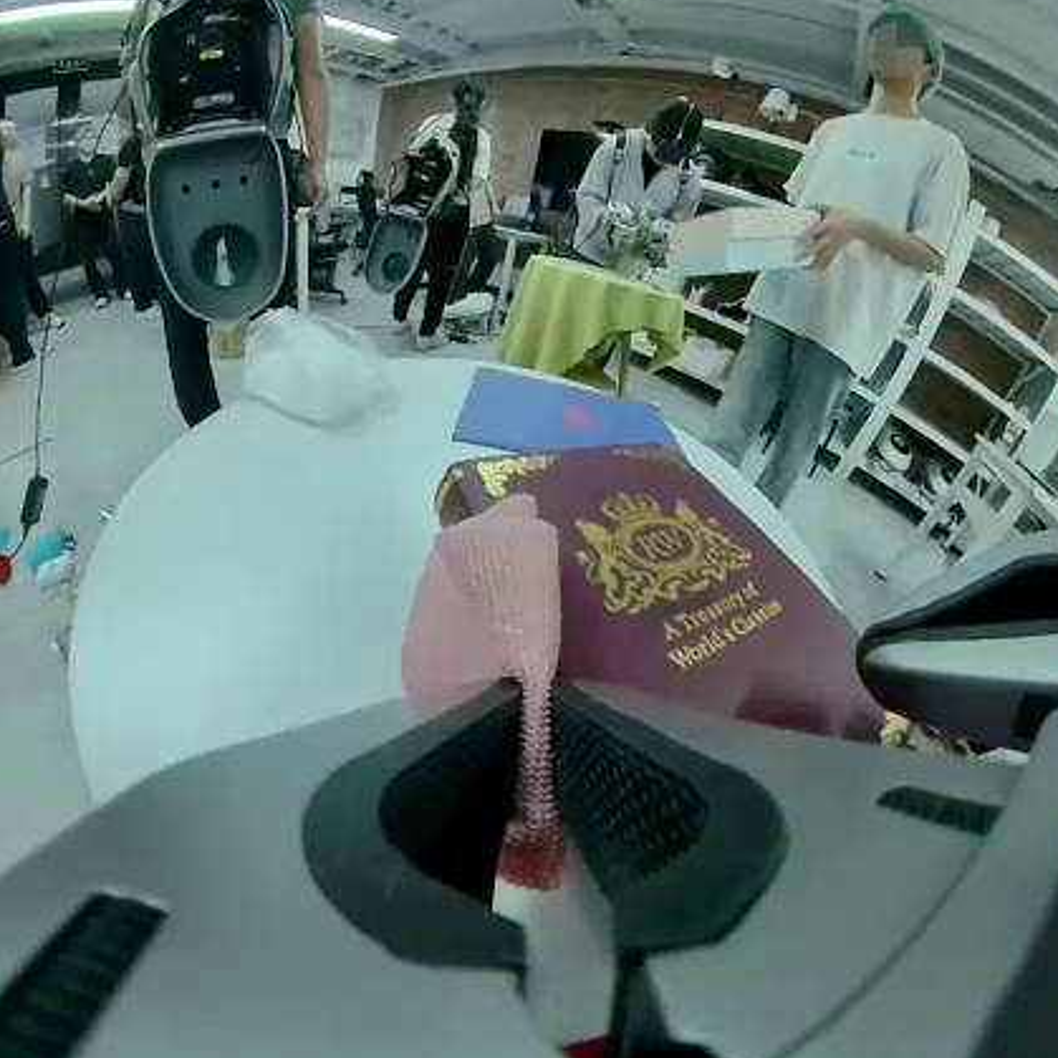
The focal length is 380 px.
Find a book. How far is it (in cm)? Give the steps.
Pixel: (526, 415)
Edges: (466, 402), (675, 441)
Size in the image = √((675 - 466)² + (441 - 402)²) = 213 px
Physical size ≈ 20.3 cm
Distance = focal length · physical size / size in the image = 380 · 20.3 / 213 = 36.2 cm
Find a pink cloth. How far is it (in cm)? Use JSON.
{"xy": [486, 617], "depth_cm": 10.8}
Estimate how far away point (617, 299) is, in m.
1.119
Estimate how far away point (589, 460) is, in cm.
21.6
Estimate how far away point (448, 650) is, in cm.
11.5
